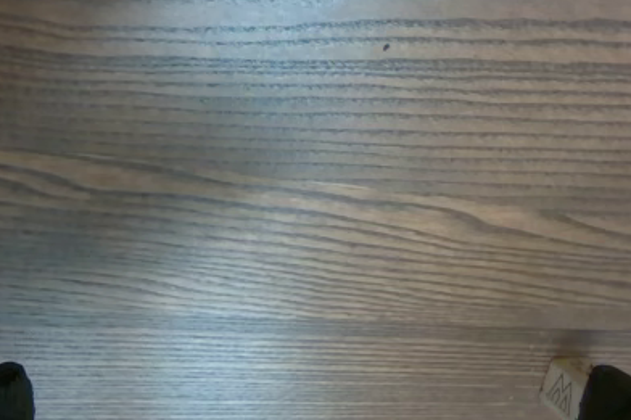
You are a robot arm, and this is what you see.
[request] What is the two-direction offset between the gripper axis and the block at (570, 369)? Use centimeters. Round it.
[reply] 17 centimeters to the right, 16 centimeters down
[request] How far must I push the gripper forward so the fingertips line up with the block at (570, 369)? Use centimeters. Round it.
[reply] 17 centimeters
